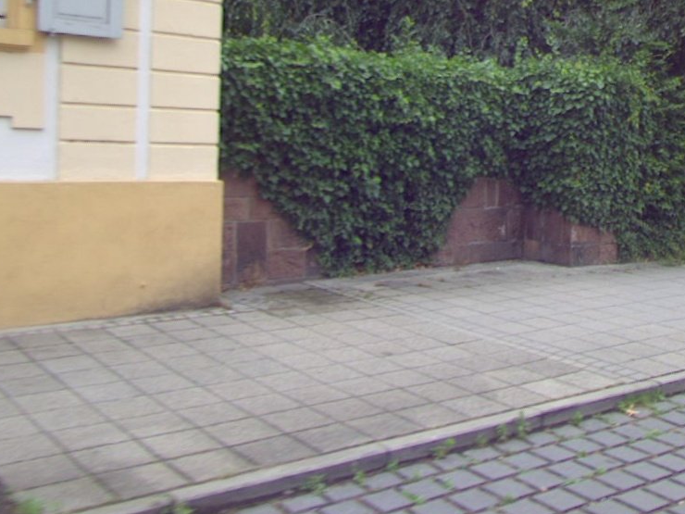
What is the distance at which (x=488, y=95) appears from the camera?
905 centimetres

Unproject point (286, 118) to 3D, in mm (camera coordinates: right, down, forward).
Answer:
(-469, -1145, 7866)

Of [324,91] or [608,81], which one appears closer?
[324,91]

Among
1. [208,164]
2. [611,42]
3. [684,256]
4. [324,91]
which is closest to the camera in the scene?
[208,164]

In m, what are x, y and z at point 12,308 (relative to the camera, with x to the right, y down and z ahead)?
(-2.10, 0.31, 6.22)

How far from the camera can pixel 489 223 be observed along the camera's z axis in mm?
9556

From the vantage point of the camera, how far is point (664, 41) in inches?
398

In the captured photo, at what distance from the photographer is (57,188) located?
20.7ft

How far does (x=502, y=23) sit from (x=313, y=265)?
12.0ft

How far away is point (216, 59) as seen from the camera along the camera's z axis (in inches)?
270

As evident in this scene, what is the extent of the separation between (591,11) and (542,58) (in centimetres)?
81

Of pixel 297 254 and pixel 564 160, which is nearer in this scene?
pixel 297 254

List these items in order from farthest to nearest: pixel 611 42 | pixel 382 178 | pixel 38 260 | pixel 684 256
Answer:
1. pixel 684 256
2. pixel 611 42
3. pixel 382 178
4. pixel 38 260

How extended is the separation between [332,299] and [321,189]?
1.11m

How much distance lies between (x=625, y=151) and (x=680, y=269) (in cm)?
133

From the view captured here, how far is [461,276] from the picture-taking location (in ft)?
28.4

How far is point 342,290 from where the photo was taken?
7.79 m

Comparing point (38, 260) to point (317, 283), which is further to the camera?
point (317, 283)

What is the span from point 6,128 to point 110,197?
81 centimetres

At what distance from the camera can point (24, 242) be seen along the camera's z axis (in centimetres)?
625

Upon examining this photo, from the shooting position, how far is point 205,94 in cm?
685

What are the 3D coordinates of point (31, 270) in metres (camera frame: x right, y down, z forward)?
(-2.01, 0.07, 6.27)

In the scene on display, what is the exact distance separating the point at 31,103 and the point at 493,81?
15.1 feet
